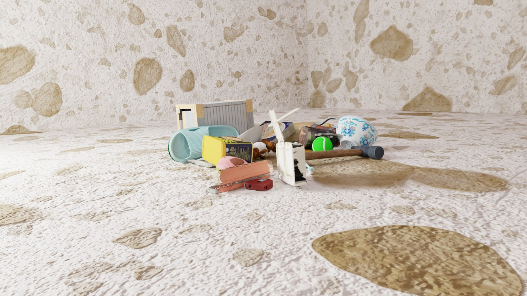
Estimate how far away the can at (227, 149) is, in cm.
112.6
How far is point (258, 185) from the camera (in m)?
0.870
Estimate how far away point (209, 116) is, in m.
1.338
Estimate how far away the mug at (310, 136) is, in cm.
129.0
